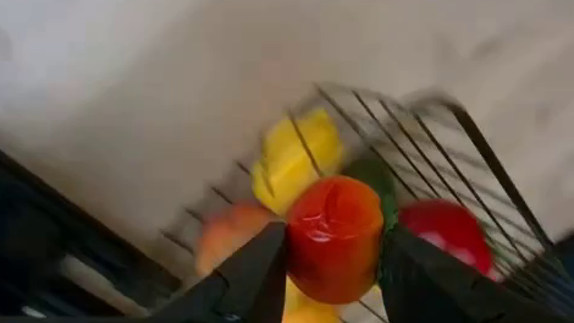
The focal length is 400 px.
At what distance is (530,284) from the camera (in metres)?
0.400

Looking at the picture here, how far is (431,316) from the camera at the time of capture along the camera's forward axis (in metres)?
0.070

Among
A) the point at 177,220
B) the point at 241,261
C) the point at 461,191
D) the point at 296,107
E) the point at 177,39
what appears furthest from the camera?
the point at 461,191

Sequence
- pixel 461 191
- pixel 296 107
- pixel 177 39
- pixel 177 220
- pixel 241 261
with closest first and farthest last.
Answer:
pixel 241 261, pixel 177 39, pixel 296 107, pixel 177 220, pixel 461 191

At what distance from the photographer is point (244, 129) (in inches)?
10.41

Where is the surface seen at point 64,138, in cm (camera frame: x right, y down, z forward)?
(-13.8, -1.4, 24.3)

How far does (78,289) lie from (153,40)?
19.1 centimetres

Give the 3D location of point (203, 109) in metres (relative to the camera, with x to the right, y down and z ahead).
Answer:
(-0.053, -0.033, 0.252)

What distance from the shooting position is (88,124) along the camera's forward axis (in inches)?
9.51

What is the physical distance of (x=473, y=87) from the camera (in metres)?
0.287

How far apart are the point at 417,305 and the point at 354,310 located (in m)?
0.314

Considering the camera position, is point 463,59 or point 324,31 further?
point 463,59

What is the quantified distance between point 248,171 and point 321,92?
0.075 meters

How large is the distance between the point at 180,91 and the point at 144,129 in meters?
0.034

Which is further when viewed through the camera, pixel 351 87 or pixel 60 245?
pixel 351 87

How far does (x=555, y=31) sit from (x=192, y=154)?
268mm

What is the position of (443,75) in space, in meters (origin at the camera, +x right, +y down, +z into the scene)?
(0.109, -0.060, 0.277)

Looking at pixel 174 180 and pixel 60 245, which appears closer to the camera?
pixel 60 245

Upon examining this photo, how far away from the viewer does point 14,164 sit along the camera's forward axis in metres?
0.239

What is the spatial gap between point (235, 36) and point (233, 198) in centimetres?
11.4

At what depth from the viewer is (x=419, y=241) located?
8.8 centimetres

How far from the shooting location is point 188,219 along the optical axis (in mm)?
288

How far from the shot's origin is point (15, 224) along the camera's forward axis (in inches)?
8.71
